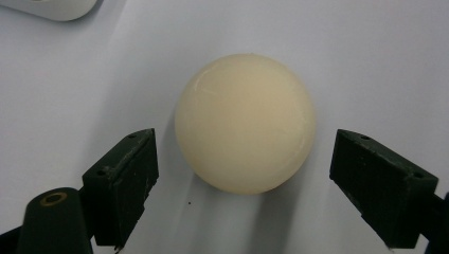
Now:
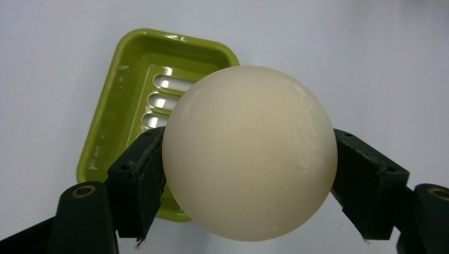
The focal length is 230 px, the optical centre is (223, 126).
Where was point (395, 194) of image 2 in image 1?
on the gripper
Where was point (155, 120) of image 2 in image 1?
out of view
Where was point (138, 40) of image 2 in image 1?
out of view
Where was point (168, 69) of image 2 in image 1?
out of view
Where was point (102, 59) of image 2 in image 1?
out of view
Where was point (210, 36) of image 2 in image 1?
out of view
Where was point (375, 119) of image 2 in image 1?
out of view
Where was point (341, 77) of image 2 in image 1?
out of view
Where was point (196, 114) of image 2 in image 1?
moved
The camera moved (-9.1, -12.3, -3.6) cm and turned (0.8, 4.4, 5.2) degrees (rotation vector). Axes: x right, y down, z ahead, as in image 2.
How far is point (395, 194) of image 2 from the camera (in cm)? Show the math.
In image 1: it moves with the camera, so can't triangulate
Depth by eye ≈ 6.6 cm
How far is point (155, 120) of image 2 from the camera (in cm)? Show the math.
In image 1: out of view, so can't triangulate
Depth by eye ≈ 18.9 cm
